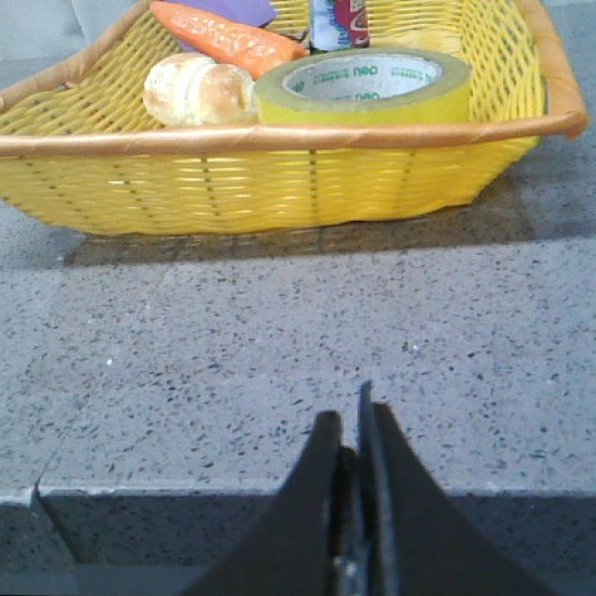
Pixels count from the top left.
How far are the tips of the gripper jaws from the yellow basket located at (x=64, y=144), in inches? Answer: 8.4
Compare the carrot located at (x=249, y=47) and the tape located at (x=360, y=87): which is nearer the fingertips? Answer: tape
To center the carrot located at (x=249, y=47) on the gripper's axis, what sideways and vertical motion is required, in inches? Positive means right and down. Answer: -2.8, -3.0
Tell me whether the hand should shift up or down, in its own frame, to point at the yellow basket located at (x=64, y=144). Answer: up
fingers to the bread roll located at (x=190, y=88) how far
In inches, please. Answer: 12.7
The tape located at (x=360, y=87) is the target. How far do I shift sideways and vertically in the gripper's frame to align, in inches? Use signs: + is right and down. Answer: 0.2, -2.1
